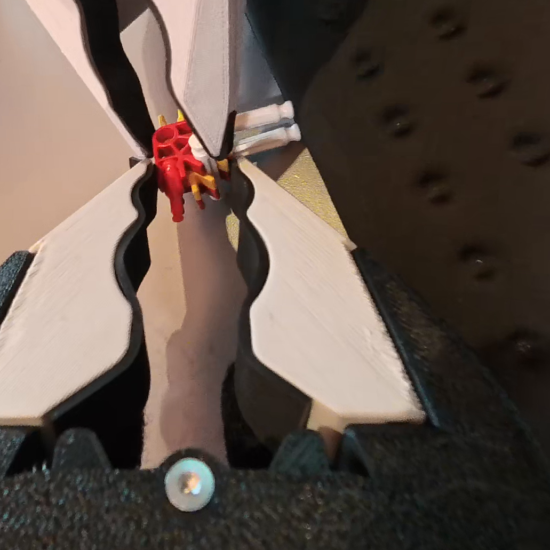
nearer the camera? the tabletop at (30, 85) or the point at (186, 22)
point at (186, 22)
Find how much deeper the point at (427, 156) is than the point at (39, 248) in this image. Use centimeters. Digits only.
3.8
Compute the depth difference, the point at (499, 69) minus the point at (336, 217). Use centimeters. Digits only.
-2.7
